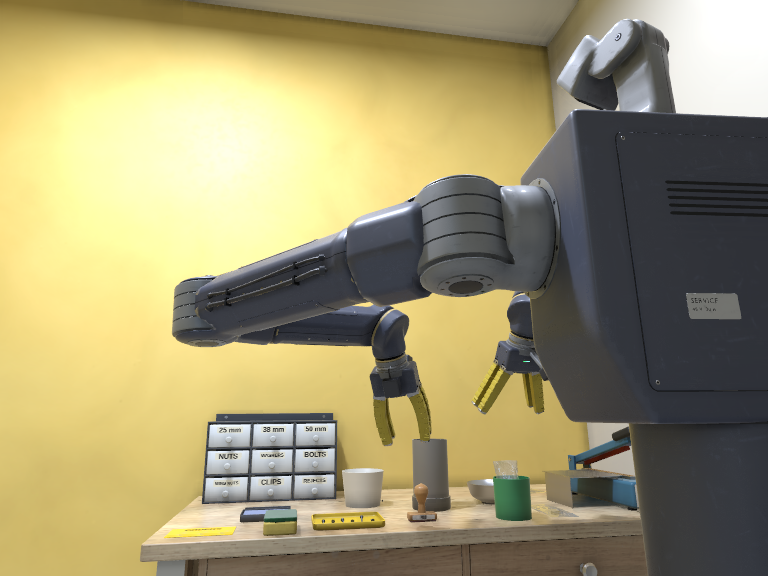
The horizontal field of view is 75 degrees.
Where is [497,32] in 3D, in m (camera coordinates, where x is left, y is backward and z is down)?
(-0.467, -2.067, -1.051)

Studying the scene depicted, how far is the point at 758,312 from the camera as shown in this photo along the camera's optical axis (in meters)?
0.461

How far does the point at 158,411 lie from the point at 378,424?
0.853 m

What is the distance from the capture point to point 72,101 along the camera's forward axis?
172.2 centimetres

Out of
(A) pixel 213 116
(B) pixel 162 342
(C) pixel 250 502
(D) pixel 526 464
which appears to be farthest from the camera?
(A) pixel 213 116

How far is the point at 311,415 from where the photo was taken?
5.256ft

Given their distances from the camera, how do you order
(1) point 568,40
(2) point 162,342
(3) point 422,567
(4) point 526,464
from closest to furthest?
(3) point 422,567
(2) point 162,342
(4) point 526,464
(1) point 568,40

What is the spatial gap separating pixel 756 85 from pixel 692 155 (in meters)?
0.914

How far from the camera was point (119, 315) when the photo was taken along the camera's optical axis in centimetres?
157.8

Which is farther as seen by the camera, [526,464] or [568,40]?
[568,40]

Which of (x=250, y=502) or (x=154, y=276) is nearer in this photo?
(x=250, y=502)

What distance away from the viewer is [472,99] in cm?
201.4

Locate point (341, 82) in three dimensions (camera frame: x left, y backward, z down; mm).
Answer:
(163, -1927, -788)

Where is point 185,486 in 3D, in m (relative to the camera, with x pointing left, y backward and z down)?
(0.590, -1.493, 0.590)

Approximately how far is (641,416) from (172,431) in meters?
1.423

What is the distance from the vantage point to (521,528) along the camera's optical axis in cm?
104.6

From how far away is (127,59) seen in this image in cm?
179.6

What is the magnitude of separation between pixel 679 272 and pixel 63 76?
6.603 ft

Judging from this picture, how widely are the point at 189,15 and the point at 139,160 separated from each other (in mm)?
620

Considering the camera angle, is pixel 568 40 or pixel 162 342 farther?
pixel 568 40

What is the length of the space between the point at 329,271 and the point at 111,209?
4.451 ft

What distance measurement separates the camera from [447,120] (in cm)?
196.9

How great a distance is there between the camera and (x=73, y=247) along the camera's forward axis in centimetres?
160.5
